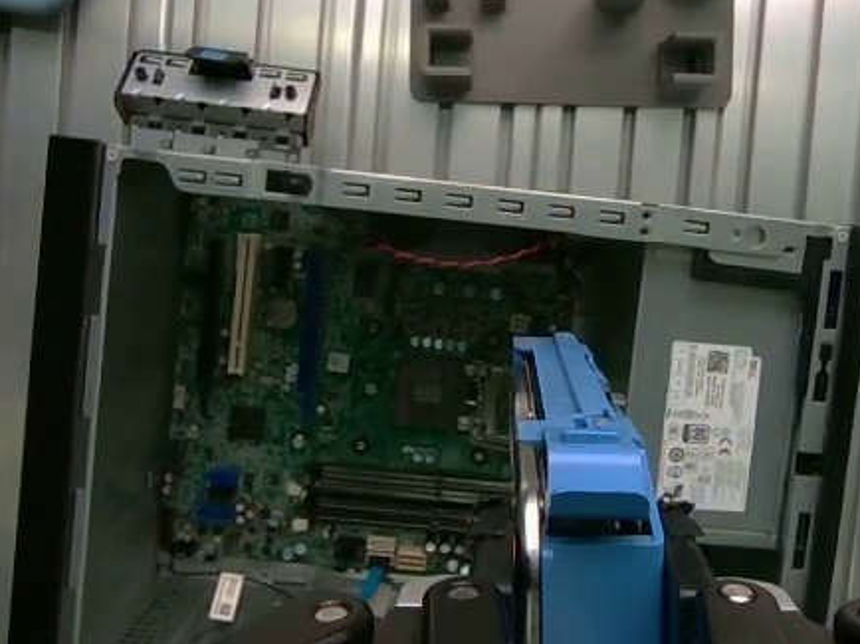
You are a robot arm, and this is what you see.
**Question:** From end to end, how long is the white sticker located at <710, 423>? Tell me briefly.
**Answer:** About 7.7 cm, I think.

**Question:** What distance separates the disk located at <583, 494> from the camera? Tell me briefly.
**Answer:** 13.1 cm from the camera.

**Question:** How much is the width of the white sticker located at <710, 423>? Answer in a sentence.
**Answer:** It measures about 4.2 cm.

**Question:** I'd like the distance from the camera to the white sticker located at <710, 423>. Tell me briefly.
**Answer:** About 35.9 cm from the camera.

